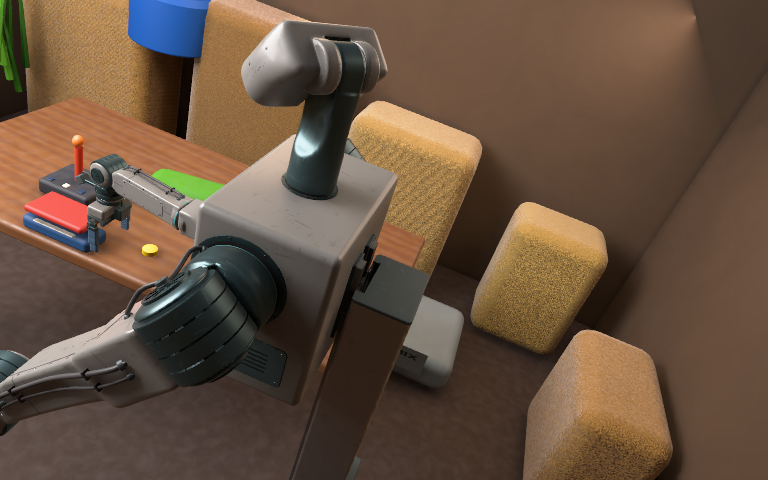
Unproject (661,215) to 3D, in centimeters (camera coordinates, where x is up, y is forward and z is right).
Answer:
(13.3, 302.1, 150.4)

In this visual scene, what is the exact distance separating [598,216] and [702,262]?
0.74 metres

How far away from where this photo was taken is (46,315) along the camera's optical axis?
7.724 feet

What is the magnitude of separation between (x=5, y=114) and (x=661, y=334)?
3959 mm

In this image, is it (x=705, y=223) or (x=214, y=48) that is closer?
(x=705, y=223)

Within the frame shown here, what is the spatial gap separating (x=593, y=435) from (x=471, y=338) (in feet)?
3.72

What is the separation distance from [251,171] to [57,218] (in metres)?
1.09

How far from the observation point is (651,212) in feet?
9.94

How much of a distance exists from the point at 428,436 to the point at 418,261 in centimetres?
97.5

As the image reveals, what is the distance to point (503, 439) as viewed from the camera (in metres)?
2.52

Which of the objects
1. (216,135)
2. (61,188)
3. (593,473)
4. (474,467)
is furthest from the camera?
(216,135)

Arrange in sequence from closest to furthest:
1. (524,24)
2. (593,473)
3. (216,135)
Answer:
(593,473)
(524,24)
(216,135)

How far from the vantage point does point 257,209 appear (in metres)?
0.69

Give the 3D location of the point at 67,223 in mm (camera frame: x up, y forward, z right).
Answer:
(46, 1563, -887)

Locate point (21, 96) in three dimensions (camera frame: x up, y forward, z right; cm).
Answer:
(91.7, 356.5, -231.7)

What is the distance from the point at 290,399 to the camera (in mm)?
786

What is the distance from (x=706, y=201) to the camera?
2.65m

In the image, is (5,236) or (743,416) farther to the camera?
(5,236)

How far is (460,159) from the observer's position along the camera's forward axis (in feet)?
9.01

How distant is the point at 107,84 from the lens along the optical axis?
302.1 cm

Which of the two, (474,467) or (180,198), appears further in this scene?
(474,467)

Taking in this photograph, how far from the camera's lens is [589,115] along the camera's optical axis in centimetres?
288.2

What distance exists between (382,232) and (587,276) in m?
1.17
